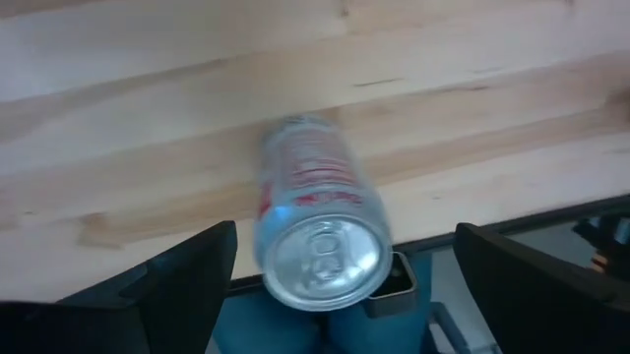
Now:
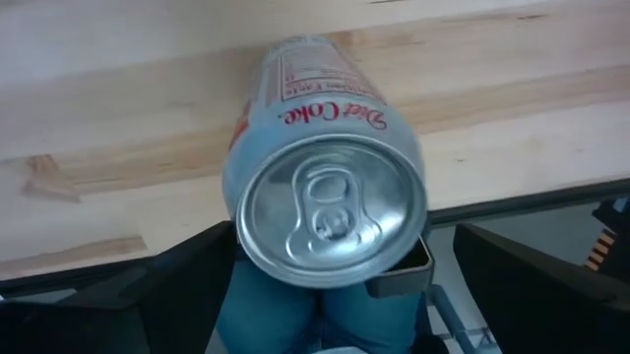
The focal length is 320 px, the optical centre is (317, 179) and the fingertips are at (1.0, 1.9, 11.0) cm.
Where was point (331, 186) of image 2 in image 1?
[327, 244]
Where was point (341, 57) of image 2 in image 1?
[331, 137]
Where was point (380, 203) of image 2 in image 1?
[360, 252]
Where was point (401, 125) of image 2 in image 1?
[372, 201]
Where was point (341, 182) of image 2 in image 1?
[333, 241]
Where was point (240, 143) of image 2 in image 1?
[267, 217]
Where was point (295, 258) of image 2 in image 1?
[304, 292]
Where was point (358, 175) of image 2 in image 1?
[345, 237]
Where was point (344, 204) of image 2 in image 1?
[336, 255]
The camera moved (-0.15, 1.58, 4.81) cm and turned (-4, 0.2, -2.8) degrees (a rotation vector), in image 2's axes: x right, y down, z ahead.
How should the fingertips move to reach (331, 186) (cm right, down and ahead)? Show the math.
Match in image 1: (327, 244)
Lens distortion: small
Corrected for the turn = (327, 244) rotated by (4, -0.2, 2.8) degrees = (323, 221)
Parallax in y = 221 - 186 = 35 px
Pixels from centre = 221 - 179 = 42 px
Depth = (focal length × move down - pixels from centre × move ahead) / parallax = (320 × 1.58 - 42 × 4.81) / 35 = (505.6 - 202.02) / 35 = 303.58 / 35 = 8.7 cm
Right of the camera = (x - centre x) × depth / focal length = (331 - 317) × 8.7 / 320 = 0.4 cm
Down from the camera = (y - centre y) × depth / focal length = (186 - 179) × 8.7 / 320 = 0.2 cm
Offset = (right, down, depth) - fingertips = (0.4, 0.2, 8.7) - (1.0, 1.9, 11.0) = (-0.6, -1.7, -2.3) cm
Would the fingertips close on that exact spot? no
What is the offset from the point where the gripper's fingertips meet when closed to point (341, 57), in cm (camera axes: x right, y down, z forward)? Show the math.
Match in image 1: (331, 137)
Lens distortion: small
Corrected for the turn = (331, 137) rotated by (4, -0.2, 2.8) degrees = (333, 115)
Parallax in y = 115 - 57 = 58 px
Pixels from centre = 115 - 179 = -64 px
Depth = (focal length × move down - pixels from centre × move ahead) / parallax = (320 × 1.58 - (-64) × 4.81) / 58 = (505.6 - (-307.84)) / 58 = 813.44 / 58 = 14.0 cm
Right of the camera = (x - centre x) × depth / focal length = (341 - 317) × 14.0 / 320 = 1.1 cm
Down from the camera = (y - centre y) × depth / focal length = (57 - 179) × 14.0 / 320 = -5.3 cm
Offset = (right, down, depth) - fingertips = (1.1, -5.3, 14.0) - (1.0, 1.9, 11.0) = (0.1, -7.2, 3.0) cm
Would the fingertips close on that exact spot? no
